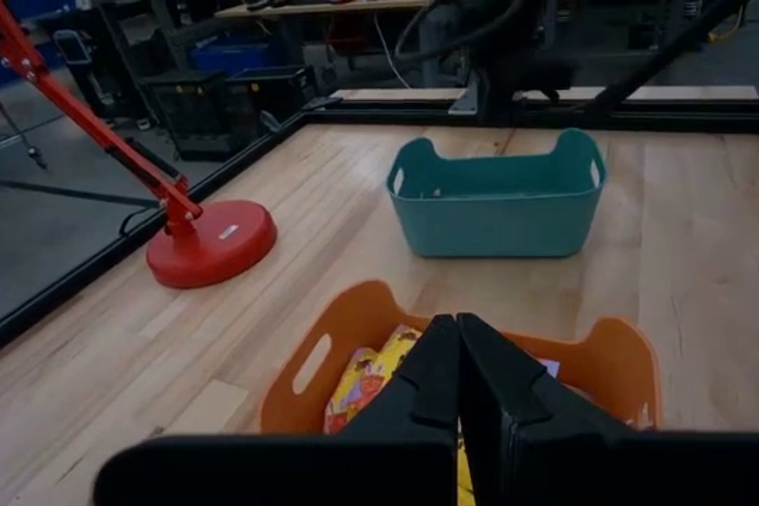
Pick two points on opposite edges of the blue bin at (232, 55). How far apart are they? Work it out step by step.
Actual size ≈ 63.6 cm
Opposite edges: (194, 65), (281, 45)
Apparent size = √((281 − 194)² + (65 − 45)²) = 89 px
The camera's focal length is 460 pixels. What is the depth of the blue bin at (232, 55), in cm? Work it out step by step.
Depth = focal length × actual size / apparent size = 460 × 63.6 / 89 = 328.7 cm
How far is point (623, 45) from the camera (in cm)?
268.7
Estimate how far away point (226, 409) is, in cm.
35.7
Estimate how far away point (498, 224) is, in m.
0.42
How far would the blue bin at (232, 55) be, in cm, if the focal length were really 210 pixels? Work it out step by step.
Depth = focal length × actual size / apparent size = 210 × 63.6 / 89 = 150.1 cm
